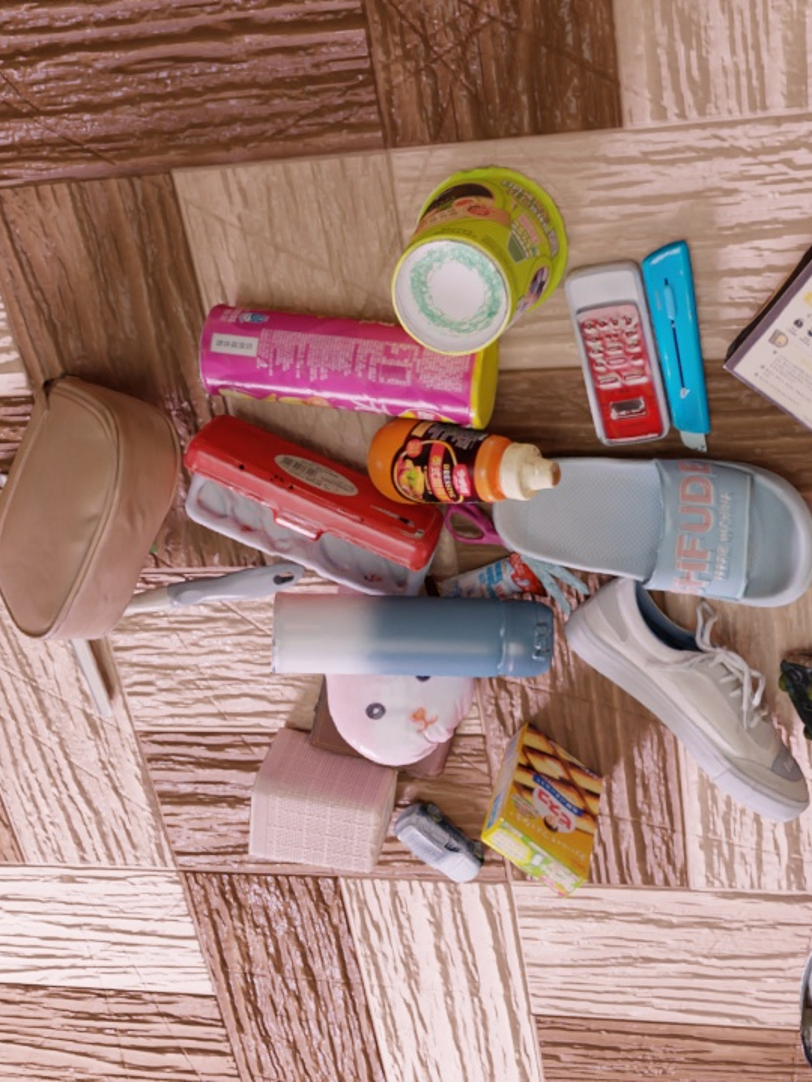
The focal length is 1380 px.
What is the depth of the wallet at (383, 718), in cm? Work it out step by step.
Edges: (313, 717), (464, 717)
True span across the view ≈ 13.0 cm
Apparent span = 464 - 313 = 151 px
Distance = focal length · true span / apparent span = 1380 · 13.0 / 151 = 118.8 cm
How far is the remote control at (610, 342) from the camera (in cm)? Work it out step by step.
Edges: (598, 264), (637, 443)
True span across the view ≈ 13.2 cm
Apparent span = √((637 - 598)² + (443 - 264)²) = 183 px
Distance = focal length · true span / apparent span = 1380 · 13.2 / 183 = 99.5 cm
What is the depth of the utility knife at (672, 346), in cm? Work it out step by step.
Edges: (663, 246), (690, 447)
True span across the view ≈ 14.5 cm
Apparent span = √((690 - 663)² + (447 - 246)²) = 203 px
Distance = focal length · true span / apparent span = 1380 · 14.5 / 203 = 98.6 cm
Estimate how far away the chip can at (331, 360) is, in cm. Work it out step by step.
Edges: (199, 345), (497, 384)
True span across the view ≈ 22.0 cm
Apparent span = √((497 - 199)² + (384 - 345)²) = 301 px
Distance = focal length · true span / apparent span = 1380 · 22.0 / 301 = 100.9 cm
